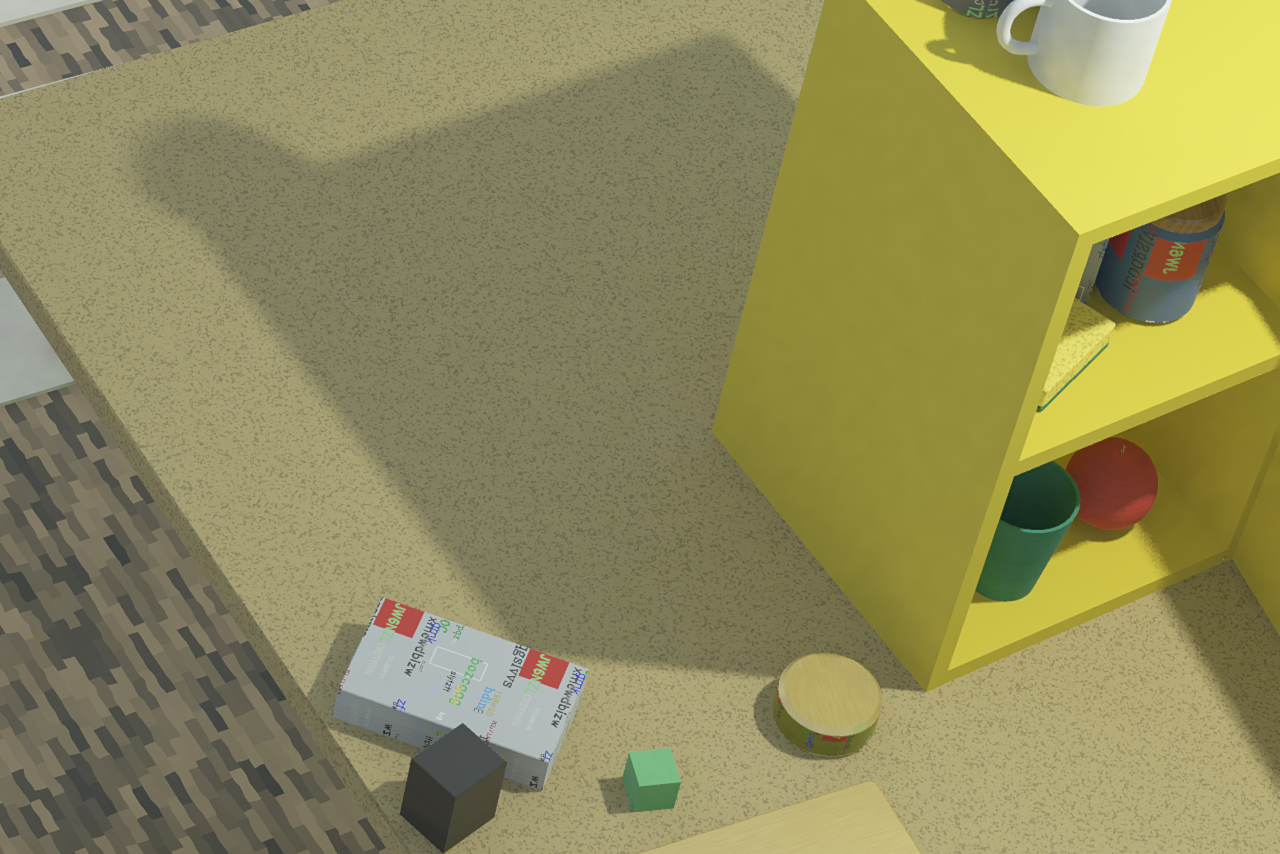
Find the real distance, not the image one, between the mug at (1089, 46) and the cup at (1028, 531). Use a full sentence.
The real-world distance between the mug at (1089, 46) and the cup at (1028, 531) is approximately 48 centimetres.
the depth at the can at (827, 704)? Use a full sentence.
The camera is separated from the can at (827, 704) by 354 centimetres.
Give the 3D distance separating the block at (453, 787) and pixel (82, 452). Use a full sentence.
The segment joining the block at (453, 787) and pixel (82, 452) has a length of 132 centimetres.
Is the mug at (1089, 46) more than 200 centimetres from where the picture was taken? Yes or no?
yes
Estimate the distance from the camera to pixel (981, 691). Use a full sentence.
The photo places pixel (981, 691) at a depth of 362 centimetres.
How far is the cup at (1028, 531) from where the picture was taken? Use a full sentence.
The cup at (1028, 531) is at a depth of 359 centimetres.
I'm wondering how far pixel (439, 682) is from the can at (827, 704). Use a full sentence.
The straight-line distance between the can at (827, 704) and pixel (439, 682) is 31 centimetres.
